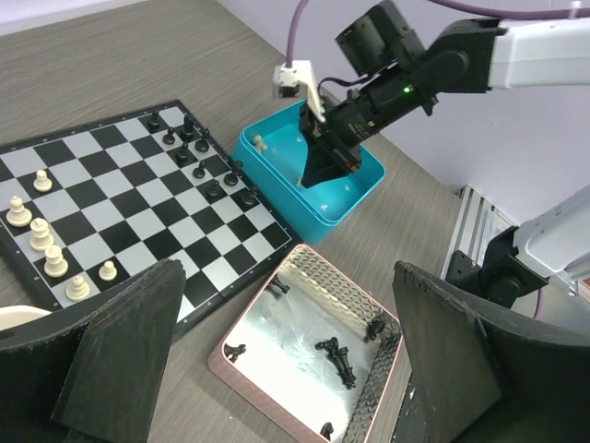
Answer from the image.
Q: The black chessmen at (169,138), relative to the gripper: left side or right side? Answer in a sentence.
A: With respect to the fingers, the black chessmen at (169,138) is located on the left.
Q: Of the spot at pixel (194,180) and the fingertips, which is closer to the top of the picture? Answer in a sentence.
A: The spot at pixel (194,180) is nearer the top of the picture than the fingertips.
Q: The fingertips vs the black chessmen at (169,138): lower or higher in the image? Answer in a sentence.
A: In the image, the fingertips appear lower than the black chessmen at (169,138).
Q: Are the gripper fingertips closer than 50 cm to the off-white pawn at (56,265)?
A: Yes
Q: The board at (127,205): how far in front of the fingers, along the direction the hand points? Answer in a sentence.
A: The forward distance from the fingertips along the approach axis to the board at (127,205) is 19.6 cm.
